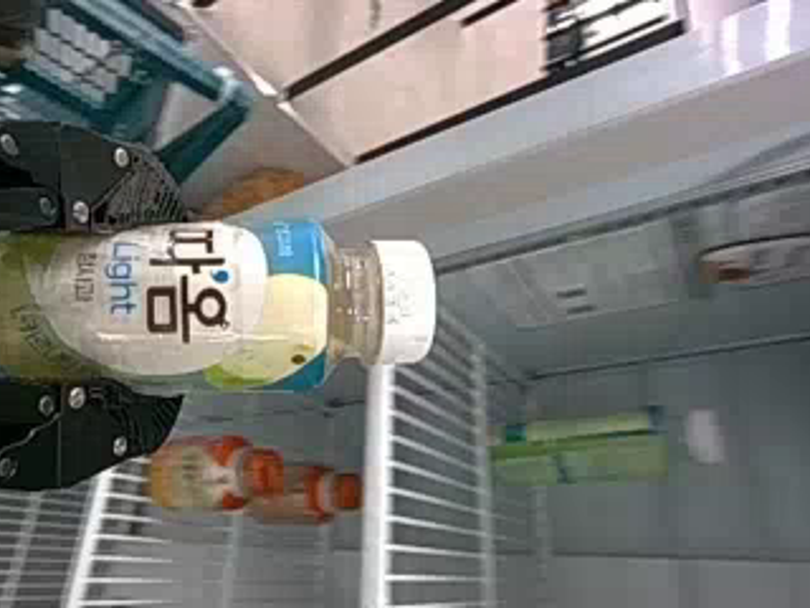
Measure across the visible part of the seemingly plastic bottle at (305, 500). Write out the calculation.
True size ≈ 6.3 cm
Edge pixels: (305, 464), (305, 523)
Size in the image = 523 − 464 = 59 px
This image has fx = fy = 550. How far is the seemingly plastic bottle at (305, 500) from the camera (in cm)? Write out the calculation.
Distance = focal length × true size / size in the image = 550 × 6.3 / 59 = 58.7 cm
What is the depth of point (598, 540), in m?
0.565
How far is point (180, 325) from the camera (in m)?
0.147
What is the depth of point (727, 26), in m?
0.260
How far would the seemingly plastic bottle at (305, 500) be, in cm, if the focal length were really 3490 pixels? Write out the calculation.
Distance = focal length × true size / size in the image = 3490 × 6.3 / 59 = 372.7 cm
